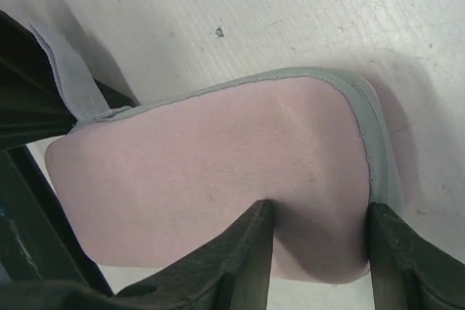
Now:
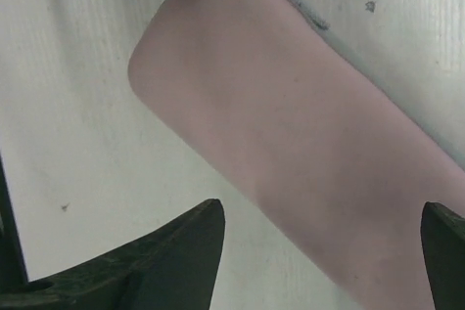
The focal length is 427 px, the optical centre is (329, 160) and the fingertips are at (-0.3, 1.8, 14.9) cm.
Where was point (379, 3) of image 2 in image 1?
[224, 26]
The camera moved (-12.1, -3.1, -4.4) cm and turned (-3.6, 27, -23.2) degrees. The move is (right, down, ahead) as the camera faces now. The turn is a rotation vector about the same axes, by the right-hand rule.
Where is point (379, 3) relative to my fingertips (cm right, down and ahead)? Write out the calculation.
Match in image 1: (224, 26)
Lens distortion: small
Corrected for the turn = (224, 26) rotated by (3.6, -27, 23.2) degrees = (56, -126)
Disparity in x = 56 - 379 = -323 px
Pixels from centre = 56 - 329 = -273 px
Depth = (focal length · move right - pixels from centre · move ahead) / disparity = (427 · (-12.1) - (-273) · (-4.4)) / (-323) = (-5166.7 - 1201.2) / (-323) = -6367.9 / (-323) = 19.7 cm
Right of the camera = (x - centre x) · depth / focal length = (379 - 329) · 19.7 / 427 = 2.3 cm
Down from the camera = (y - centre y) · depth / focal length = (3 - 160) · 19.7 / 427 = -7.2 cm
From the fingertips = (right, down, depth) - fingertips = (2.3, -7.2, 19.7) - (-0.3, 1.8, 14.9) = (2.6, -9.0, 4.8) cm
Is that point where the fingertips would close? no
